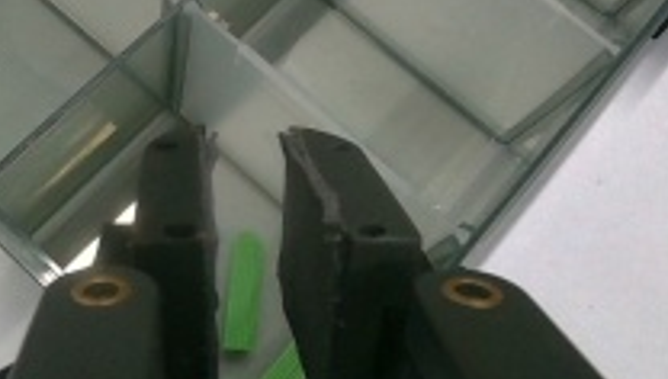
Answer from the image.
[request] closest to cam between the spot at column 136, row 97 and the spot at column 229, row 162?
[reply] The spot at column 136, row 97.
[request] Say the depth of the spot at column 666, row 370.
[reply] 165 millimeters.
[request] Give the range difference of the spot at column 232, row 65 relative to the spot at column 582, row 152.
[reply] -55 millimeters.
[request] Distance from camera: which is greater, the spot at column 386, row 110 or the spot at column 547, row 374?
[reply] The spot at column 386, row 110.
